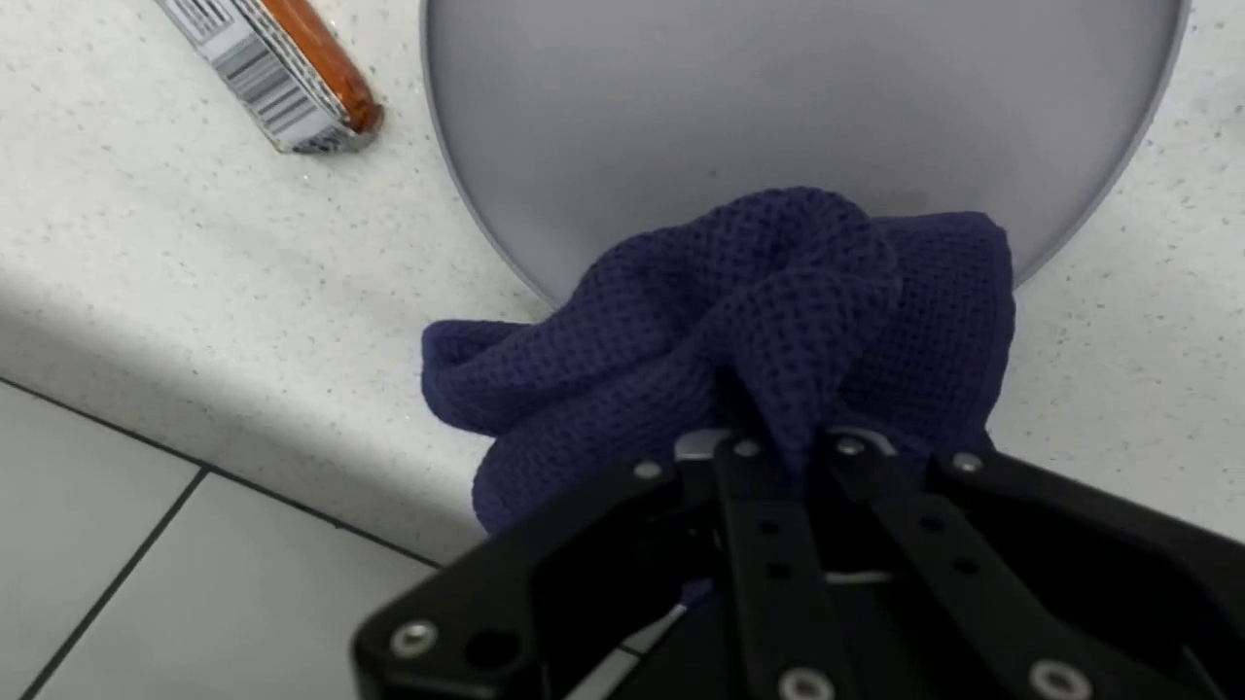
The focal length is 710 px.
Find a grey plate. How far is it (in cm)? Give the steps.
Location: (633, 110)
Endpoints: (444, 151), (1130, 151)
Size in pixels = 1130 − 444 = 686 px
Actual size ≈ 26.2 cm
Depth = focal length × actual size / size in pixels = 710 × 26.2 / 686 = 27.1 cm
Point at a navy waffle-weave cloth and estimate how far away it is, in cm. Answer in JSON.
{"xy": [836, 302], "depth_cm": 13.4}
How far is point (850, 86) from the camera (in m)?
0.27
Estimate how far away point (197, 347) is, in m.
0.37
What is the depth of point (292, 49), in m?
0.26
